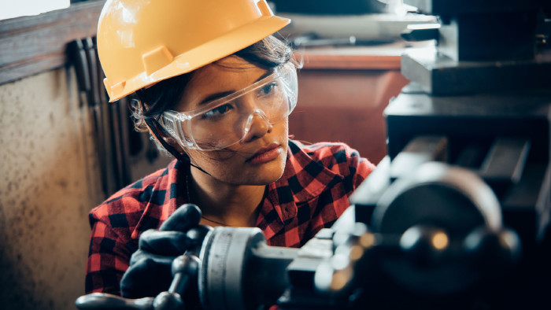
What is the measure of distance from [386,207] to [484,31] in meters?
0.36

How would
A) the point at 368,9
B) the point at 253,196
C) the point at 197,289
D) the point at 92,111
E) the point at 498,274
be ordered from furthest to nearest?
the point at 368,9
the point at 92,111
the point at 253,196
the point at 197,289
the point at 498,274

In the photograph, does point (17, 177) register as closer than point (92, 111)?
Yes

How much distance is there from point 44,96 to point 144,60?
117cm

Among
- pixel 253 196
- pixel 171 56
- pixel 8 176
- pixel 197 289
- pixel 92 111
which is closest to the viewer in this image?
pixel 197 289

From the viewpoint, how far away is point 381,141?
2.98m

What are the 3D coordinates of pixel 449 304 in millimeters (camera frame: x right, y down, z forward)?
(165, 142, 563)

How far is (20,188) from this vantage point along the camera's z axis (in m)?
2.29

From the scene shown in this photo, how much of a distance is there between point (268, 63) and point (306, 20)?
2.21 metres

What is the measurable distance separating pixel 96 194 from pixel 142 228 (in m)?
1.24

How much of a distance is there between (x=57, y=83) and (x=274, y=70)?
4.59ft

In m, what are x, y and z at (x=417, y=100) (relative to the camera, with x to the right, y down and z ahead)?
(0.20, -0.08, 0.83)

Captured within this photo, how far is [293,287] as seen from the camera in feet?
2.22

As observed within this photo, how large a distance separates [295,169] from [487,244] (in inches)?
49.8

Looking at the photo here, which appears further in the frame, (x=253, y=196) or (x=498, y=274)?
(x=253, y=196)

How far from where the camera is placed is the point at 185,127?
1.41m

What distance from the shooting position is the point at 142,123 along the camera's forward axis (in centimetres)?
172

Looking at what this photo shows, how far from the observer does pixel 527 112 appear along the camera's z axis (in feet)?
2.33

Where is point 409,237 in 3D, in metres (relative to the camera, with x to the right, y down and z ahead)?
(0.12, 0.07, 0.52)

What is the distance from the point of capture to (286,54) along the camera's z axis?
1532mm

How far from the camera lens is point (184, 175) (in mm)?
1725

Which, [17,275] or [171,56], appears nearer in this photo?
[171,56]

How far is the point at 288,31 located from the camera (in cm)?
353
